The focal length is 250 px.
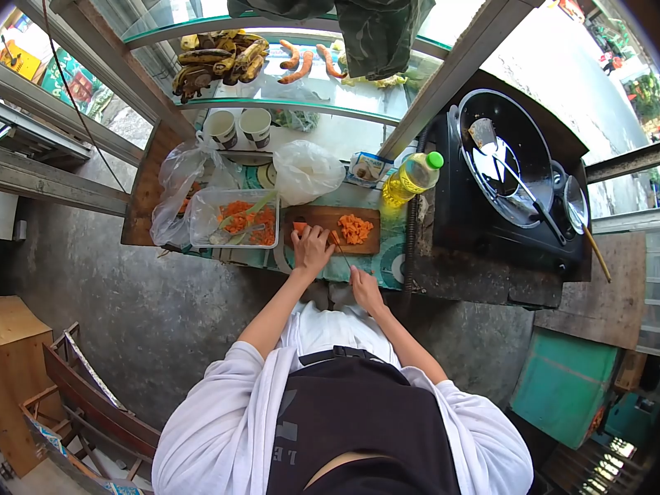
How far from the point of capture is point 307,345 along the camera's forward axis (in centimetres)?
40.6

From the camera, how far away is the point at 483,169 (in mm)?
1967

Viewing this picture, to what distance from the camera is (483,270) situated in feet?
2.17

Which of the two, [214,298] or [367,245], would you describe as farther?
[214,298]

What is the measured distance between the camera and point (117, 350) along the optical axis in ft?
4.08

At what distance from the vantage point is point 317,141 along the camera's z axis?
23.75 inches

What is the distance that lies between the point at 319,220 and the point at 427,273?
0.32 meters

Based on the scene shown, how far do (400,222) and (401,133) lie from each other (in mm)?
285

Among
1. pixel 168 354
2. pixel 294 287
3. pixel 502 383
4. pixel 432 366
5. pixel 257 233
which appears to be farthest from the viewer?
pixel 502 383

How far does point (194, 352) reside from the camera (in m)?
1.29

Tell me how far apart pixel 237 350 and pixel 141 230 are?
0.38m

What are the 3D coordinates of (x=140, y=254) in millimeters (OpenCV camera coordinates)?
(-1224, 35, 1315)

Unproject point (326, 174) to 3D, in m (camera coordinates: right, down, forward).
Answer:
(-0.006, -0.154, 0.522)

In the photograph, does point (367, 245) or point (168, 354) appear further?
point (168, 354)

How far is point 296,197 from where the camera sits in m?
0.52

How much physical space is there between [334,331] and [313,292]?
0.86 m

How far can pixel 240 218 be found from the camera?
0.56 metres

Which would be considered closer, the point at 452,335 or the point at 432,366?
the point at 432,366

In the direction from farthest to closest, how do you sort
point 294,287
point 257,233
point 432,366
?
point 257,233, point 294,287, point 432,366

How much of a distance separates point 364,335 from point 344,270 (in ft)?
0.73

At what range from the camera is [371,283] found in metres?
0.55

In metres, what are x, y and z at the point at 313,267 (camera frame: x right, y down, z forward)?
(-0.034, 0.042, 0.529)

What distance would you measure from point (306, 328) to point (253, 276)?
1.01 metres
